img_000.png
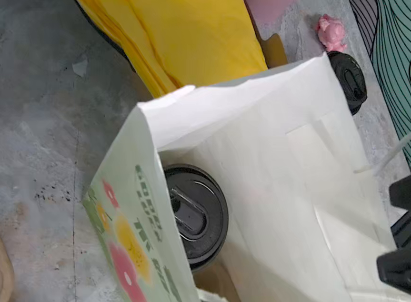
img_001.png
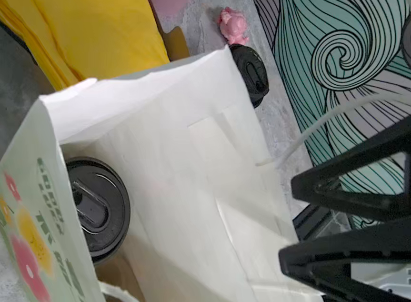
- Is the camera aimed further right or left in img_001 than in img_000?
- Right
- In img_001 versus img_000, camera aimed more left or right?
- Right
